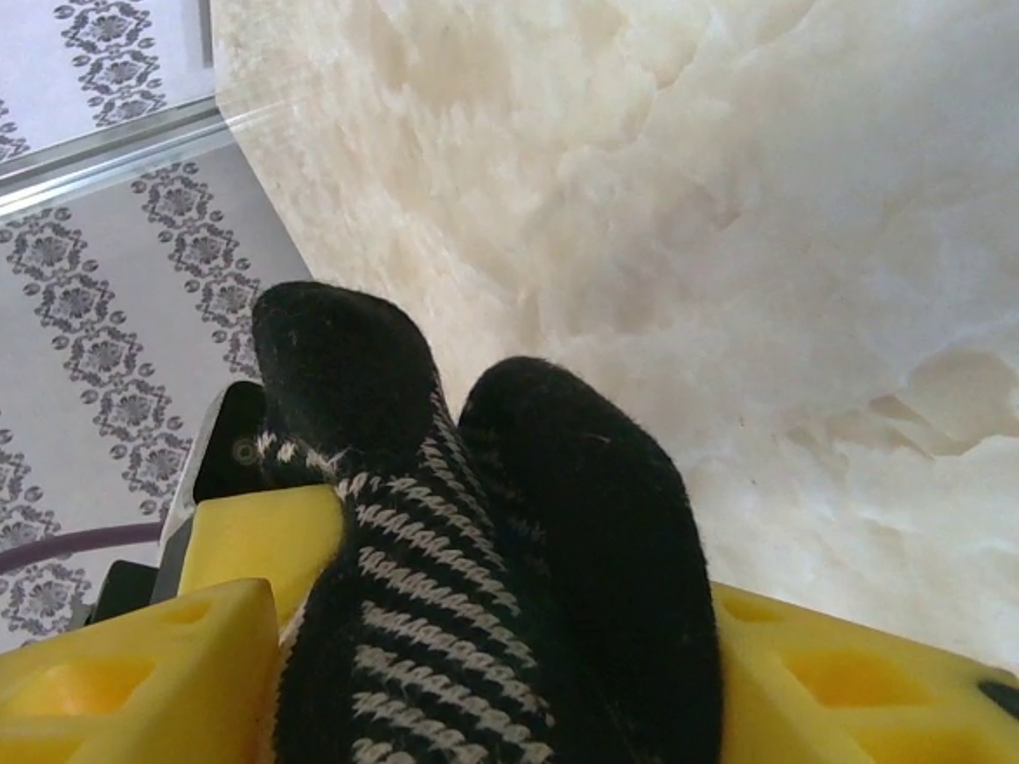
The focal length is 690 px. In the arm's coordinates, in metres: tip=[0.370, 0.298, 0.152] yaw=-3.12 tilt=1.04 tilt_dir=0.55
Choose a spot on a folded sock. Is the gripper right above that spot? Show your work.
Folded sock: pixel (550, 505)
Spot straight below the gripper: (1014, 231)
Gap right in the picture ≈ -0.002 m
Gap up in the picture ≈ 0.012 m (as if seen from straight overhead; perspective puts the point's pixel below the landing spot)
Picture right, in the arm's axes = (cos(yaw), sin(yaw)) = (cos(-3.12), sin(-3.12)) = (-1.000, -0.022)
Picture up, in the arm's axes = (-sin(yaw), cos(yaw)) = (0.022, -1.000)
Move = gap right · picture right + gap up · picture up = -0.002 · (-1.000, -0.022) + 0.012 · (0.022, -1.000) = (0.002, -0.012) m
Goal = tip + move = (0.370, 0.298) + (0.002, -0.012) = (0.372, 0.286) m
Distance to move = √(0.002² + (-0.012)²) = 0.012 m
Lined up (within 0.02 m)? 0.012 < 0.02, so yes
